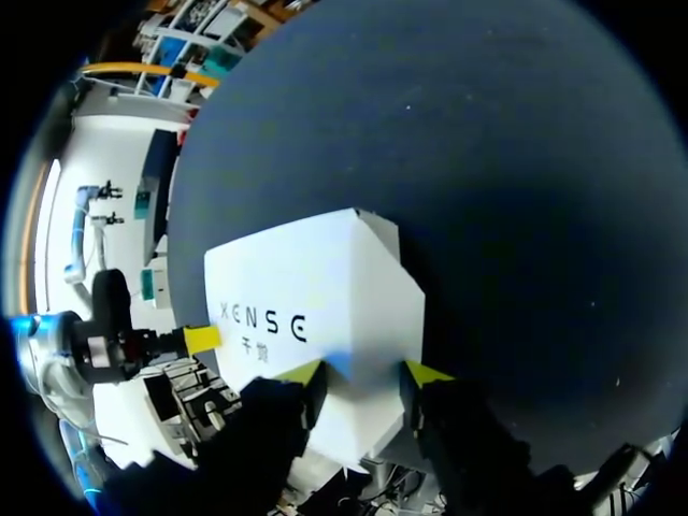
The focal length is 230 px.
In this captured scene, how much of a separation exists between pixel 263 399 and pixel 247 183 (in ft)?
0.772

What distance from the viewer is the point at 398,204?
0.131 m

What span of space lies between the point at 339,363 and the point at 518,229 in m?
0.114

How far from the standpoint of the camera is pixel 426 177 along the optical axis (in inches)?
4.75

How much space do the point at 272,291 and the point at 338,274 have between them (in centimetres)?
4.9

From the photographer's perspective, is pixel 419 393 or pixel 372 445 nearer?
pixel 419 393

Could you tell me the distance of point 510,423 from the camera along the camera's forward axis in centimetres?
9.6

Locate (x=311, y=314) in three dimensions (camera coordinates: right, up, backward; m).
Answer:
(-0.023, -0.019, -0.107)

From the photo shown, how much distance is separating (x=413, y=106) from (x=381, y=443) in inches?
8.66

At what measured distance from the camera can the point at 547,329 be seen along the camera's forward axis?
3.46 inches

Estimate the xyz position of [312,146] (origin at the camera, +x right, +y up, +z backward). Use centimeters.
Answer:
(-4.0, 10.9, -16.6)

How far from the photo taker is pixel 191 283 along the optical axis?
35.0cm

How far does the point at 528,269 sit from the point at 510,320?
0.097 feet

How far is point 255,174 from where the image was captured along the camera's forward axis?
21.2cm

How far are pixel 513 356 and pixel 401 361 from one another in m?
0.066

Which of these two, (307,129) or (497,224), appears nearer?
(497,224)

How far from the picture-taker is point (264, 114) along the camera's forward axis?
20.6 cm

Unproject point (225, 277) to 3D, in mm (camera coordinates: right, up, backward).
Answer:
(-111, -2, -163)

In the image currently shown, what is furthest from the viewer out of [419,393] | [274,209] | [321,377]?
[274,209]

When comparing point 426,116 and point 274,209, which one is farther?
point 274,209

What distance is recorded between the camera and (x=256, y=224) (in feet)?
0.692

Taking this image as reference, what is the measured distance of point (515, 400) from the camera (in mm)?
96

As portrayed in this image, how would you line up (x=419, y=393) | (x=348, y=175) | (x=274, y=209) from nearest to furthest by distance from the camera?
(x=419, y=393) < (x=348, y=175) < (x=274, y=209)
